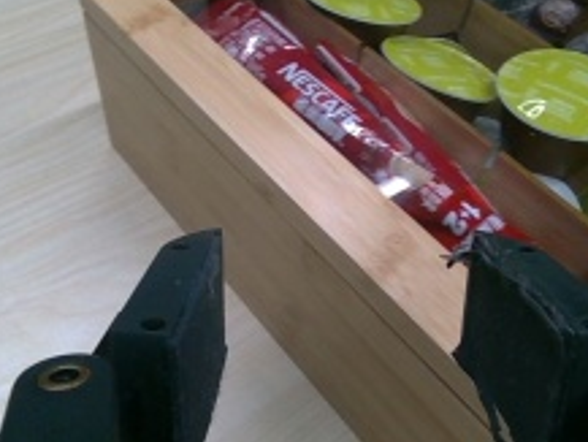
distance between the surface at (570,324) and the surface at (33,253) (millimetres)	231
the surface at (161,44) depth estimate (millimetres)	208
the surface at (33,253) depth (millimetres)	252
estimated depth of the surface at (117,88) (millimetres)	248
shallower of the surface at (570,324) and the surface at (424,394)	surface at (570,324)
depth at the surface at (239,145) (millimetres)	180
the surface at (529,258) camera depth (millimetres)	92
